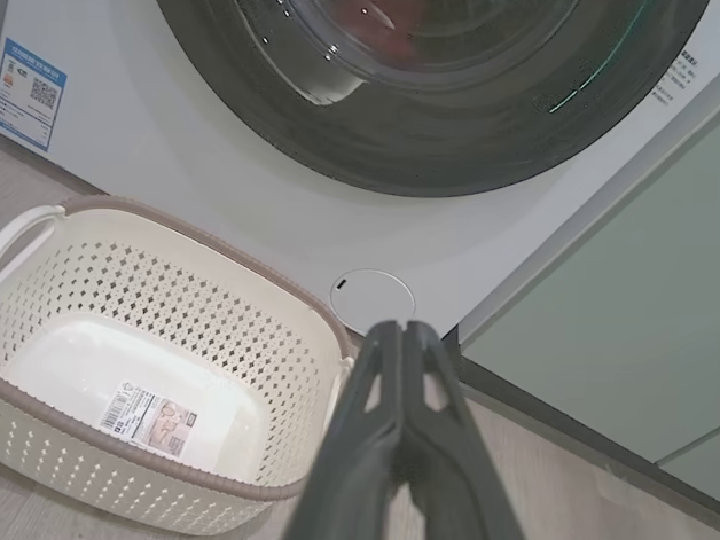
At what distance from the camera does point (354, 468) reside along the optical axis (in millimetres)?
77

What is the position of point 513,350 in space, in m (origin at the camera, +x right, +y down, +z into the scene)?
(0.212, 0.111, 0.760)

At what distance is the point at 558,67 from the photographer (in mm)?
495

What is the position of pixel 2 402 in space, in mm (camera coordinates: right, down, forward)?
(-241, 90, 402)

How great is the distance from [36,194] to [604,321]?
71.6cm

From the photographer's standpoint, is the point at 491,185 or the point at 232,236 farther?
the point at 232,236

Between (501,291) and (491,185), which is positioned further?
(501,291)

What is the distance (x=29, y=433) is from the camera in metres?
0.417

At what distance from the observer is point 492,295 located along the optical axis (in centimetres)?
73.9

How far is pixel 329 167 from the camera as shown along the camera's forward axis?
1.936ft

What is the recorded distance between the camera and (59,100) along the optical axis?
64.3 centimetres

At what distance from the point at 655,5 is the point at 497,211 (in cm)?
25.5

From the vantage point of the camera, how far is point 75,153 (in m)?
0.685

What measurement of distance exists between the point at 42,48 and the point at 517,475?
0.798 m

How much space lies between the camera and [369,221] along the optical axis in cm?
66.4

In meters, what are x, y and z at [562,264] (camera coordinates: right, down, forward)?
(0.245, -0.007, 0.660)

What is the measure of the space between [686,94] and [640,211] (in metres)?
0.138

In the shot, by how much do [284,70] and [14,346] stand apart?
1.162 ft

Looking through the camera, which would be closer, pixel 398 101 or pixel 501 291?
pixel 398 101

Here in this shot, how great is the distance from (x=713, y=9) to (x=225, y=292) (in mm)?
534

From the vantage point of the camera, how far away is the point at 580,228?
0.640m
